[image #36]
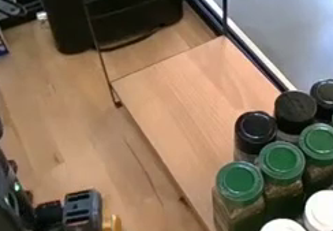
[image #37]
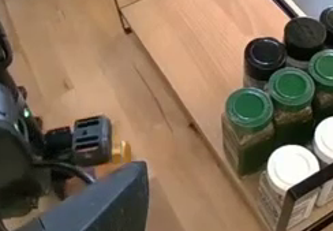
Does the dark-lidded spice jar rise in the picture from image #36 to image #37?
yes
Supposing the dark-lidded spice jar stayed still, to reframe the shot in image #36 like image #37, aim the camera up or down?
down
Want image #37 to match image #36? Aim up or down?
up
